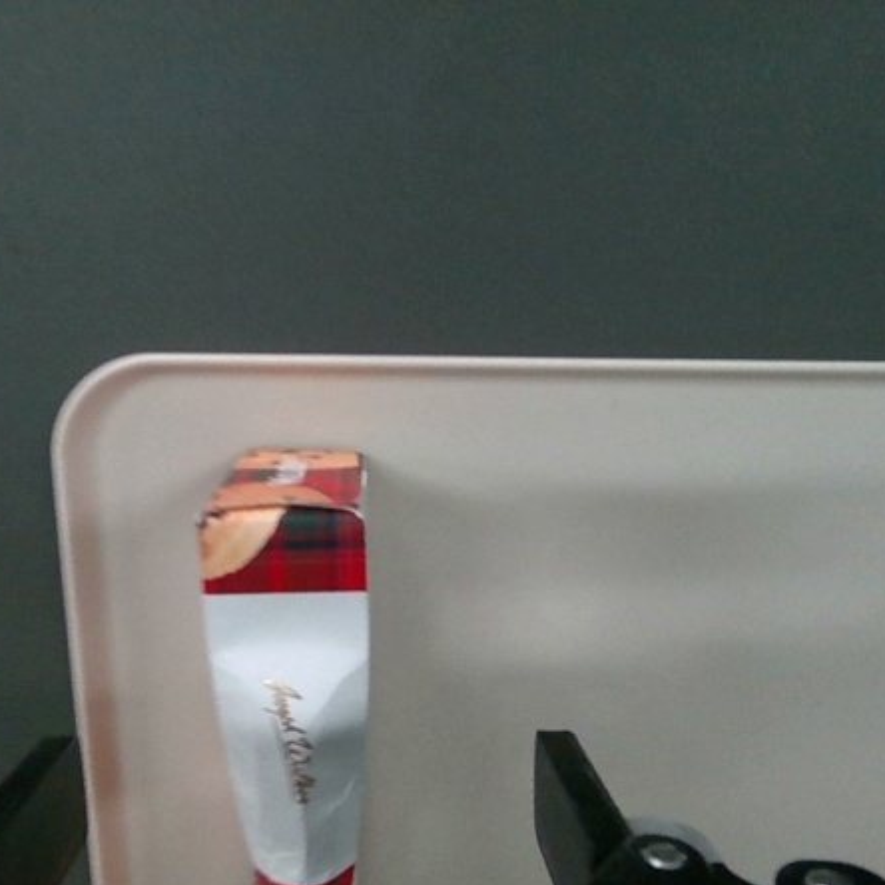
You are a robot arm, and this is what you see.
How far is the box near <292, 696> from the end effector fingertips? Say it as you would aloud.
one centimetre
